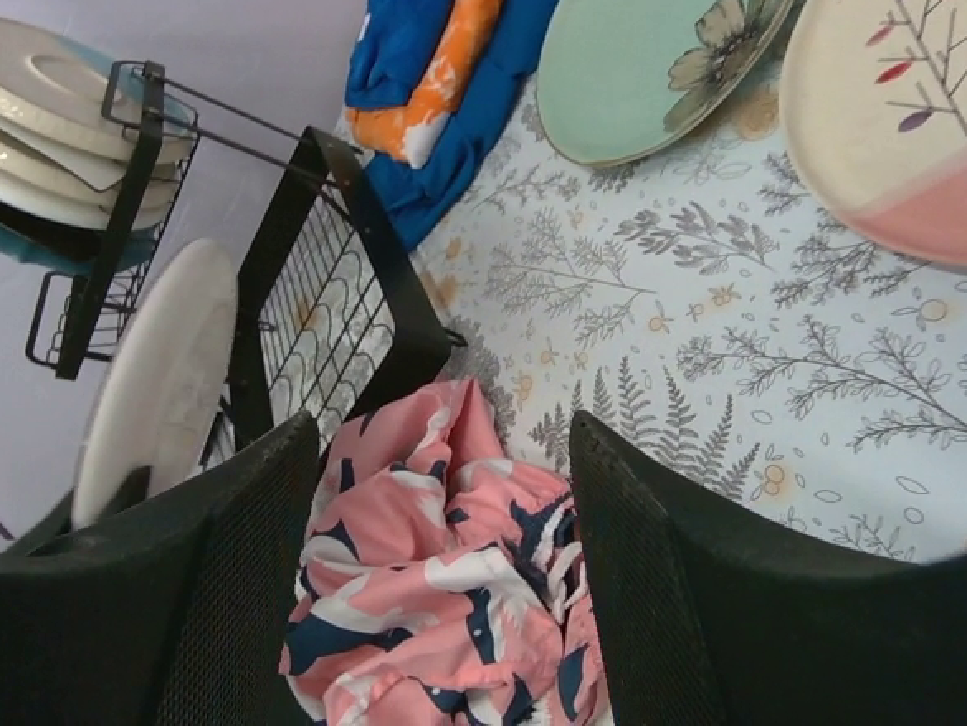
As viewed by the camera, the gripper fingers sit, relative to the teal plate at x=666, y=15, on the left.
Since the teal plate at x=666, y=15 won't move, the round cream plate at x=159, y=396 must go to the right in the image to meet it.
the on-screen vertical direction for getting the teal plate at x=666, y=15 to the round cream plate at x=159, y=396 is down
